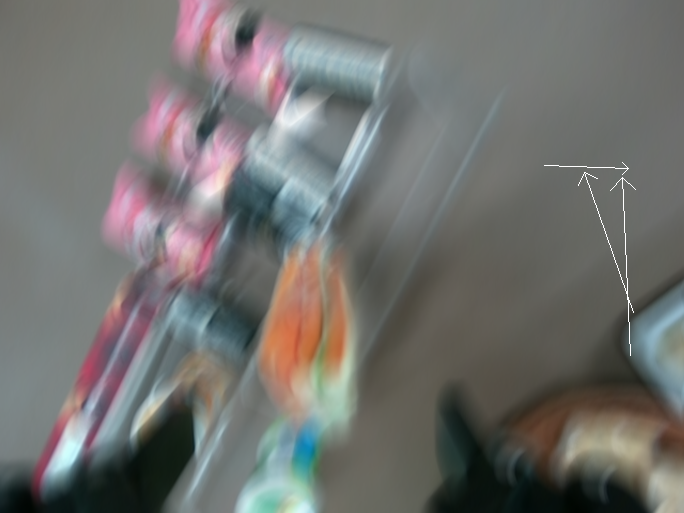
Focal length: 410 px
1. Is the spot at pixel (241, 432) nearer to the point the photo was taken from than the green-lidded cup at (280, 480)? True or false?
False.
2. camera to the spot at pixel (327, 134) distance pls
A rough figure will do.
Around 18 inches.
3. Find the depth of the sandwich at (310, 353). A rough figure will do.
Around 9 inches.
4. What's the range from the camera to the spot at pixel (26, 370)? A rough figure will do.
Around 20 inches.
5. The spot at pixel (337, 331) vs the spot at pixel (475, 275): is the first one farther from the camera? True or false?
False.
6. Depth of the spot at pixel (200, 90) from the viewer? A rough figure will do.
Around 17 inches.
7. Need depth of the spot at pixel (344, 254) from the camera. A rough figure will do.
Around 19 inches.
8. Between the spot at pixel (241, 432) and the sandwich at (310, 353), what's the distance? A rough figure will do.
Around 14 inches.
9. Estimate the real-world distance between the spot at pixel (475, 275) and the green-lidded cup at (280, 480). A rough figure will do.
Around 12 inches.
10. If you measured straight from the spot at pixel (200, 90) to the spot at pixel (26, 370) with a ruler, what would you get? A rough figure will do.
Around 16 inches.
